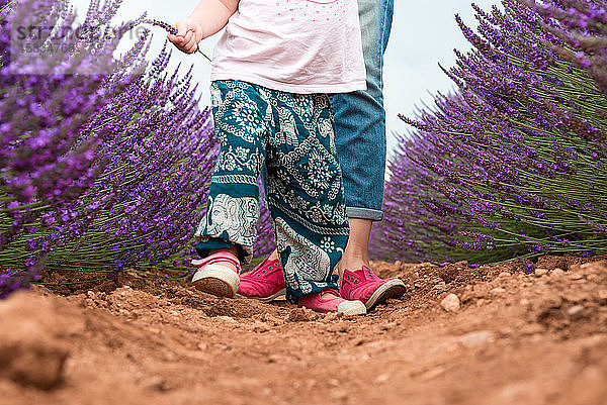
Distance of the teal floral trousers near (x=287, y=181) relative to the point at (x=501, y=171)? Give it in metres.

About 0.4 m.

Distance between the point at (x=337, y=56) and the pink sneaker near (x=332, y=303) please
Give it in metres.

About 0.5 m.

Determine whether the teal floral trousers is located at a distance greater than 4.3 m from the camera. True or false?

False.

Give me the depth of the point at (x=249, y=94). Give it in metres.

About 1.7 m.

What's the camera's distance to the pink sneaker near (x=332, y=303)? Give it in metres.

About 1.7 m.

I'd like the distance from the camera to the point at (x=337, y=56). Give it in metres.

About 1.8 m.

